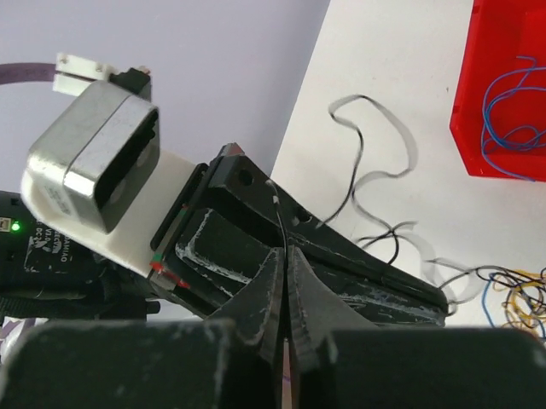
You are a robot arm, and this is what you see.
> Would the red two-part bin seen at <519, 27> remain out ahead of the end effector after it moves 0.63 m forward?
no
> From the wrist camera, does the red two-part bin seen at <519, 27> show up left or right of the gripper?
right
